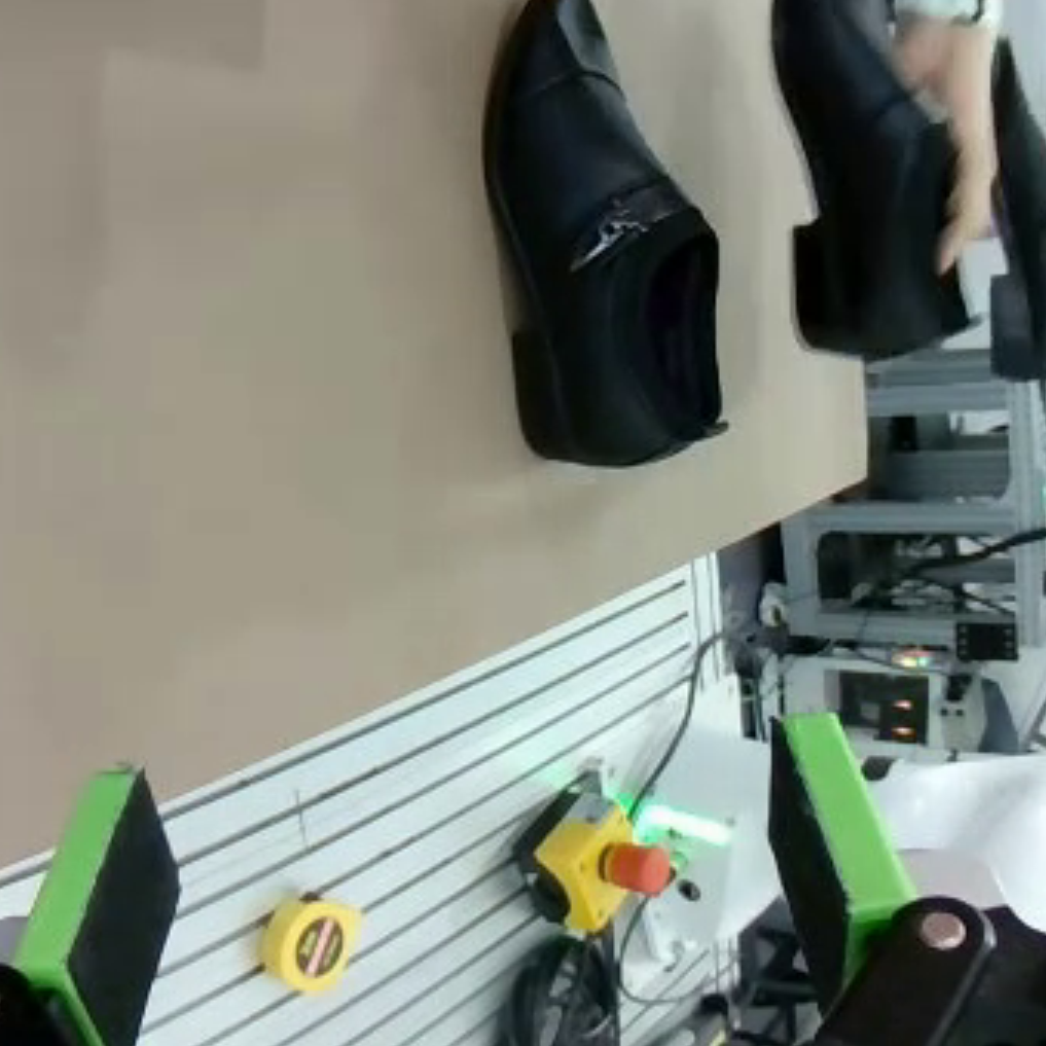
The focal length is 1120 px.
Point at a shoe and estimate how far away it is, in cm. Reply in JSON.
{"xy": [615, 263], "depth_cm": 54.7}
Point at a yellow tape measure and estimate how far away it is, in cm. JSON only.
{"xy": [313, 936], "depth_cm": 64.3}
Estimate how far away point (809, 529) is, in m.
2.98
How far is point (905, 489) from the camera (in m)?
2.85
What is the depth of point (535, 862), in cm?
82.8
